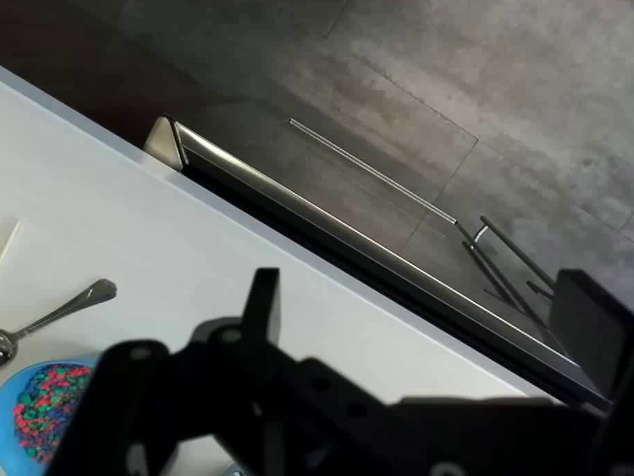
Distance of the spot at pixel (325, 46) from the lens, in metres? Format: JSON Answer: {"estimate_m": 1.27}
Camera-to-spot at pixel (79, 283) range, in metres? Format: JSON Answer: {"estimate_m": 0.51}
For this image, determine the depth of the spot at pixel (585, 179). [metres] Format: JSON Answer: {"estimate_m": 1.34}
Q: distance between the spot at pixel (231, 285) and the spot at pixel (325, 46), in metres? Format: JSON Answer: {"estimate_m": 0.94}
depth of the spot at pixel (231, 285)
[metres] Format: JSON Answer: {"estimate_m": 0.50}
